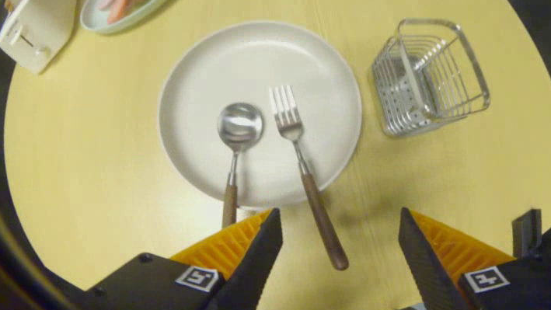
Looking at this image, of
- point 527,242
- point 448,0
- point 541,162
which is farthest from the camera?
point 448,0

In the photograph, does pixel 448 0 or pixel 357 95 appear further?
pixel 448 0

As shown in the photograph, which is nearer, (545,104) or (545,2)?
(545,104)

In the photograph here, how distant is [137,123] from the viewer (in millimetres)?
277

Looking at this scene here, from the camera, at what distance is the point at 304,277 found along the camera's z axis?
23.7 cm

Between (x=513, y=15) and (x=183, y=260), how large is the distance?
666 mm

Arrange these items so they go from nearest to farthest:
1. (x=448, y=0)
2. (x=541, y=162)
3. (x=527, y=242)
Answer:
(x=527, y=242) < (x=541, y=162) < (x=448, y=0)

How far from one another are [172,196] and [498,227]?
1.299 feet

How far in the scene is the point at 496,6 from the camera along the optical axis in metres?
0.275

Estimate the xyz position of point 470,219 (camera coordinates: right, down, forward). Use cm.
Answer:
(22.0, 10.0, 22.9)

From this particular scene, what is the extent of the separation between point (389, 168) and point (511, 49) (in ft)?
1.162

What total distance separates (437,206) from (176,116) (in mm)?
303

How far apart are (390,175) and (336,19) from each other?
0.775ft

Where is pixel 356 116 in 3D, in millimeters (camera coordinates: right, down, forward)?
(77, -42, 232)

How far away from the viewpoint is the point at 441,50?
0.245 metres

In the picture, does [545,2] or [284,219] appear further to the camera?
[545,2]

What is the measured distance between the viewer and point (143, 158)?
0.892 feet

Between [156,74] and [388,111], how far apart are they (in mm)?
279

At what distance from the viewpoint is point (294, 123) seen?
0.255 meters

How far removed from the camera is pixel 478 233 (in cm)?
22.6

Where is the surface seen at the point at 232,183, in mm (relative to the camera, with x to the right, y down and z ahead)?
(-39, 30, 225)

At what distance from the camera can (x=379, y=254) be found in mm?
233

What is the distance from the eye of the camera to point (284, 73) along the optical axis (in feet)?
0.862
